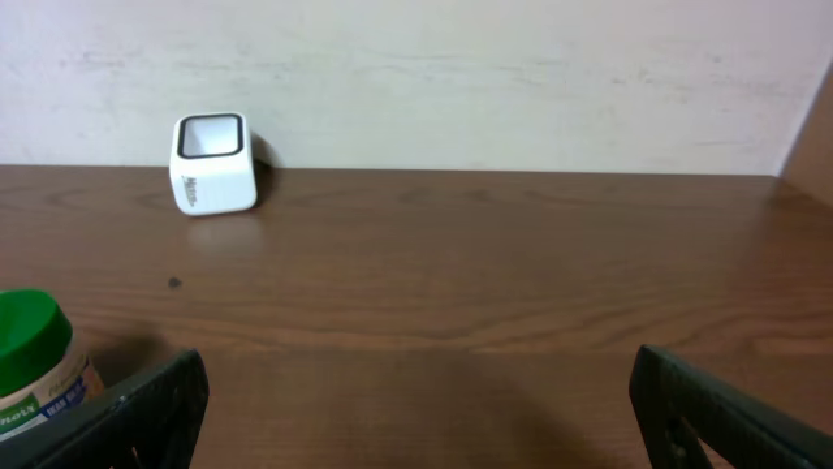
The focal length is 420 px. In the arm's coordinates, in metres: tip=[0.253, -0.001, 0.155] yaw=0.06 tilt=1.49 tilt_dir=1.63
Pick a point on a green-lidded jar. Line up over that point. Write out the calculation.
Green-lidded jar: pixel (50, 379)
Where the gripper would land: below the picture
Gap right in the picture ≈ -0.183 m
Gap up in the picture ≈ 0.081 m
Picture right, in the arm's axes = (cos(yaw), sin(yaw)) = (cos(0.06), sin(0.06)) = (0.998, 0.060)
Picture up, in the arm's axes = (-sin(yaw), cos(yaw)) = (-0.060, 0.998)
Move = gap right × picture right + gap up × picture up = -0.183 × (0.998, 0.060) + 0.081 × (-0.060, 0.998) = (-0.187, 0.070) m
Target = tip + move = (0.253, -0.001) + (-0.187, 0.070) = (0.066, 0.069) m
Distance to move = √((-0.187)² + 0.070²) = 0.200 m
Lined up already (within 0.02 m)? 0.200 ≥ 0.02, so no
